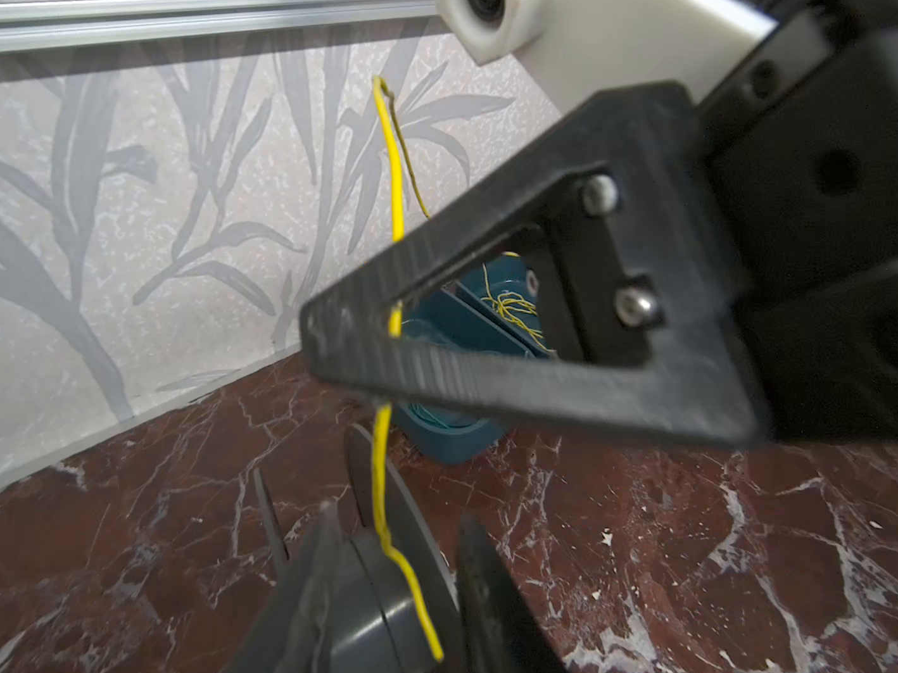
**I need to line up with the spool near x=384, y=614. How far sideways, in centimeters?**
0.5 left

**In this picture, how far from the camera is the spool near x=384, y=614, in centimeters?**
22.6

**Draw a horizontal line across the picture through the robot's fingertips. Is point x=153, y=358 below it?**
no

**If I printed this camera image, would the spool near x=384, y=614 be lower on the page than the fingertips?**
yes

